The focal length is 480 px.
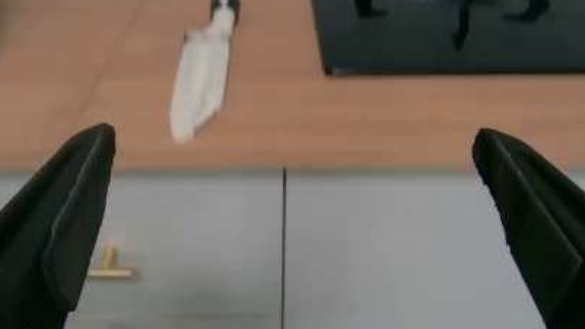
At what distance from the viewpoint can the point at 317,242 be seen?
0.436m

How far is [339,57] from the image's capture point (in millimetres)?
416

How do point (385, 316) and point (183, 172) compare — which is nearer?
point (183, 172)

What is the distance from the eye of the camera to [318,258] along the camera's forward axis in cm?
45.3

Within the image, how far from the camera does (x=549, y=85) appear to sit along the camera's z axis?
399mm

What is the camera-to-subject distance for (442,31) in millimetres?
458

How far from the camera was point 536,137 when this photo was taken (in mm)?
356

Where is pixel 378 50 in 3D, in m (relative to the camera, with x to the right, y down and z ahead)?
(0.077, -0.103, 0.429)

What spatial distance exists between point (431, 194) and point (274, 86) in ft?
0.505

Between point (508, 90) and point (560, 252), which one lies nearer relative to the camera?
point (560, 252)

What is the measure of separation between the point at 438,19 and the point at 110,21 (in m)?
0.329

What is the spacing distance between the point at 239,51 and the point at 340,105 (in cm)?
11.6

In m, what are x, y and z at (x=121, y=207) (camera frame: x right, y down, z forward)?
(-0.141, 0.036, 0.387)

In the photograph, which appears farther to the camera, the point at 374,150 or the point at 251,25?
the point at 251,25

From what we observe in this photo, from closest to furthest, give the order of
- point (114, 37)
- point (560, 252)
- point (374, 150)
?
point (560, 252) → point (374, 150) → point (114, 37)

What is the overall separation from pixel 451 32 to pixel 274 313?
0.339 m

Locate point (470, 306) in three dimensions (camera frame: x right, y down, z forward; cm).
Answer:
(19.2, 15.3, 53.0)

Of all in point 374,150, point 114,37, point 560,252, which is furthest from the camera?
point 114,37

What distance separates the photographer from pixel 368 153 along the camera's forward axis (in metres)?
0.344

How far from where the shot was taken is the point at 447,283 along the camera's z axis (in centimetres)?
49.5

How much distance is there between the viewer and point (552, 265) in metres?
0.097

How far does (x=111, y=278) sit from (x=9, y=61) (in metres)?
0.225
